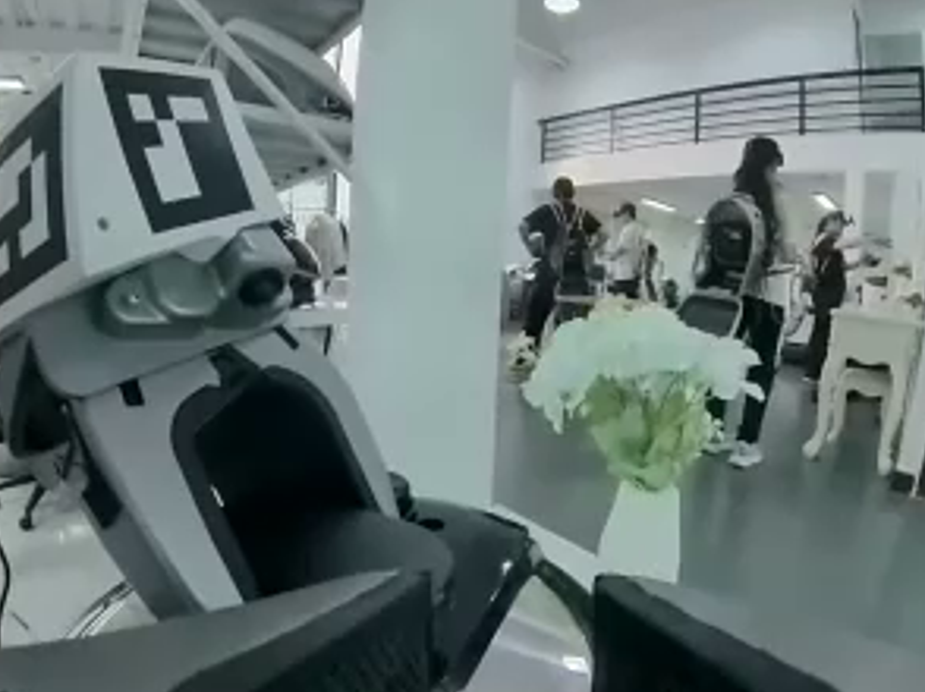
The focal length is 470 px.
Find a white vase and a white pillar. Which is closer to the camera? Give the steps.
White vase: pixel (640, 526), depth ≈ 36.7 cm
White pillar: pixel (435, 89), depth ≈ 84.0 cm
Comparison: 36.7 < 84.0
Closer: white vase
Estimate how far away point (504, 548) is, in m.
0.205
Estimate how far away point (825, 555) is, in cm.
146.5
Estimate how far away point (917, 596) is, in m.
1.153
